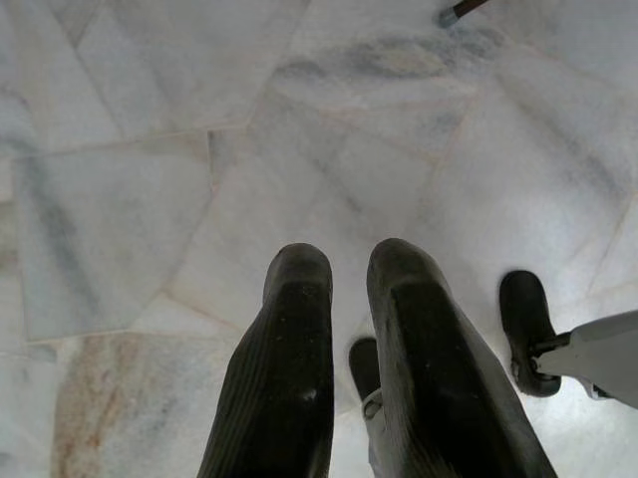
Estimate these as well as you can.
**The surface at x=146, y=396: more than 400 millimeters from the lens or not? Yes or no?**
yes

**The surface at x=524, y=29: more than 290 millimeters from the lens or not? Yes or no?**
yes

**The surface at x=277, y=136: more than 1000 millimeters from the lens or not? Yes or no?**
no

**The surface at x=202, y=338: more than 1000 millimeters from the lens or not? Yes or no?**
no

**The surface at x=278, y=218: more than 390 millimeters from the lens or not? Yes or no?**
yes

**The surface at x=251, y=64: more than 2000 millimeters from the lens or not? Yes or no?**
no

